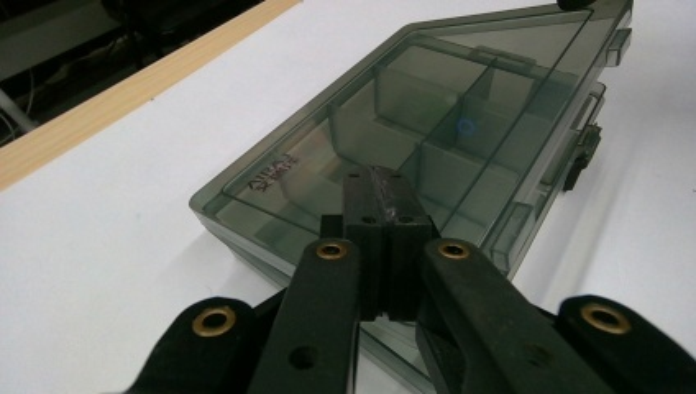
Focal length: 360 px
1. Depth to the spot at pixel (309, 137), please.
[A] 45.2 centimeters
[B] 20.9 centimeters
[B]
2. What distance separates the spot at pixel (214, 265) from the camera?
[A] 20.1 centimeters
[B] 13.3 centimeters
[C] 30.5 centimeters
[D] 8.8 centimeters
[A]
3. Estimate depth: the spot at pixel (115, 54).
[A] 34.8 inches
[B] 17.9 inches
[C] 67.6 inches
[C]
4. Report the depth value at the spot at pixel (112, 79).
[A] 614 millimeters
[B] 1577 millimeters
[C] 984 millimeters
[B]
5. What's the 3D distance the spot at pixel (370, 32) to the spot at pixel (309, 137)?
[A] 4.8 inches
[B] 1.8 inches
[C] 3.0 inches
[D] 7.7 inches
[D]
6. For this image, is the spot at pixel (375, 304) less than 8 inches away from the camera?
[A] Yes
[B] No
[A]
